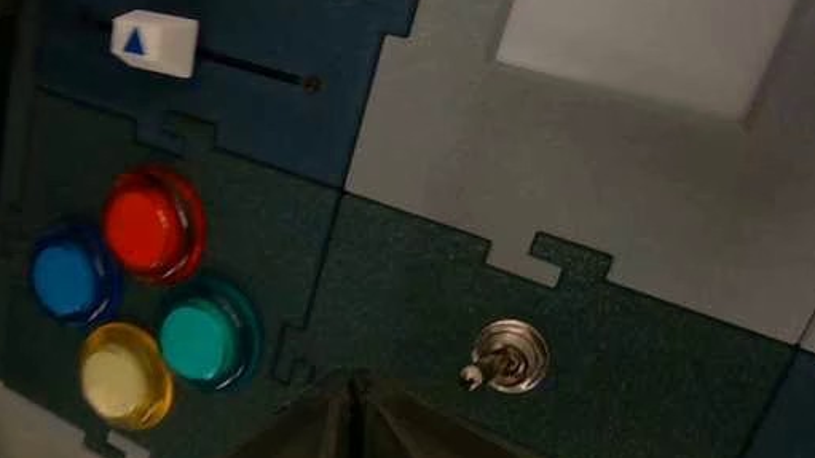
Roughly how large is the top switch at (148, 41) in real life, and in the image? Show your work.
Physical span ≈ 2.0 cm
Edge pixels: (112, 35), (196, 50)
Span in pixels = √((196 − 112)² + (50 − 35)²) = 85 px
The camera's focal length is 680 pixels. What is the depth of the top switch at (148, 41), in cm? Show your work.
Depth = focal length × physical span ÷ span in pixels = 680 × 2.0 ÷ 85 = 16.0 cm
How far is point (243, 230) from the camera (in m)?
0.18
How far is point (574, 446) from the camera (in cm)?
15.3
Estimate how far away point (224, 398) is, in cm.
18.9
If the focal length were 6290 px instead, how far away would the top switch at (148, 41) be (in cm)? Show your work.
Depth = focal length × physical span ÷ span in pixels = 6290 × 2.0 ÷ 85 = 148.0 cm
